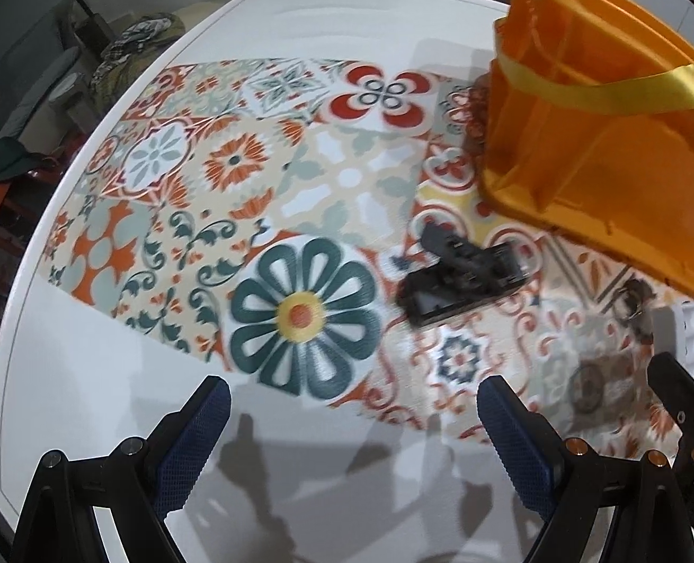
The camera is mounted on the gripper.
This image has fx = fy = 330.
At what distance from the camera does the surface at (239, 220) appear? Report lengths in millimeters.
It's roughly 208 mm from the lens.
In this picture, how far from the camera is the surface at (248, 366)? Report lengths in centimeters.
Maybe 17.5 cm.
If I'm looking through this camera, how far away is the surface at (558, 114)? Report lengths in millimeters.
Approximately 122 mm.
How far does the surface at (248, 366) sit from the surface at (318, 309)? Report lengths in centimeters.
~5.2 cm
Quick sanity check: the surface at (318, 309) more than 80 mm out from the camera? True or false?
true
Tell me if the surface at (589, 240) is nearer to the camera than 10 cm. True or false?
false
